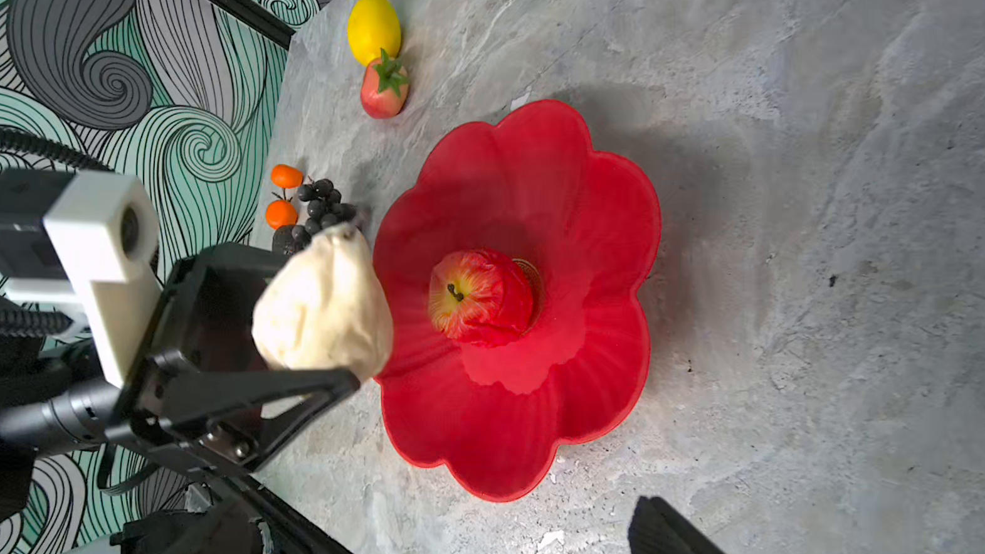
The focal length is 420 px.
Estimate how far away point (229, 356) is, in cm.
21.4
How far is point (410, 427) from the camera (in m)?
0.323
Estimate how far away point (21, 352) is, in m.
0.207
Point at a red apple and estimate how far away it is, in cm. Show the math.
Location: (480, 297)
Edges: (478, 345), (488, 249)
Span in the image = √((488 − 478)² + (345 − 249)²) = 97 px
Physical span ≈ 6.2 cm
Distance = focal length × physical span / span in the image = 420 × 6.2 / 97 = 26.8 cm
